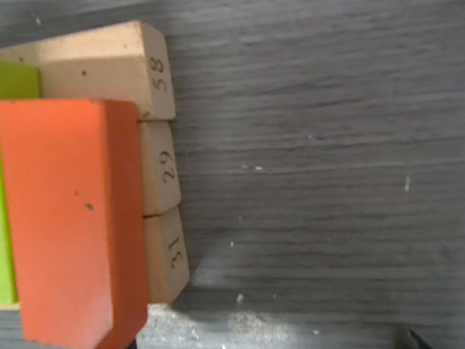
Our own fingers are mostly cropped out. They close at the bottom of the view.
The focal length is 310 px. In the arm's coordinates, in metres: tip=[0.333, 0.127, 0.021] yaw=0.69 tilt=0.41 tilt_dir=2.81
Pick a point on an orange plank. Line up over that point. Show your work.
Orange plank: pixel (68, 217)
Where the gripper would land: (270, 322)
Error right in the image ≈ -0.044 m
Error up in the image ≈ 0.040 m
Image right, in the arm's axes = (cos(yaw), sin(yaw)) = (cos(0.69), sin(0.69)) = (0.771, 0.637)
Image up, in the arm's axes = (-sin(yaw), cos(yaw)) = (-0.637, 0.771)
Move = error right × image right + error up × image up = -0.044 × (0.771, 0.637) + 0.040 × (-0.637, 0.771) = (-0.059, 0.003) m
Goal = tip + move = (0.333, 0.127) + (-0.059, 0.003) = (0.274, 0.130) m
Distance to move = √((-0.059)² + 0.003²) = 0.059 m
Lined up before moving (within 0.02 m)? 0.059 ≥ 0.02, so no
